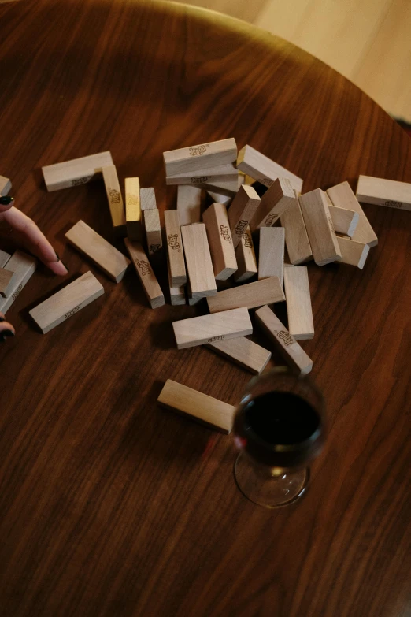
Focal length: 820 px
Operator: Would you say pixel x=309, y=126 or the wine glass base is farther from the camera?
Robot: pixel x=309, y=126
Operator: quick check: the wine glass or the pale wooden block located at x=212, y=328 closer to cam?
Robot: the wine glass
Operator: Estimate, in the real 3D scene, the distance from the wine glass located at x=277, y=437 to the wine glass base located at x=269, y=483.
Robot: approx. 8.2 cm
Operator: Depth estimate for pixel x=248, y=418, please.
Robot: approx. 70.4 cm
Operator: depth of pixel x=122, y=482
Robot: approx. 76.5 cm
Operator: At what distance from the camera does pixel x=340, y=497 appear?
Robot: approx. 77.0 cm
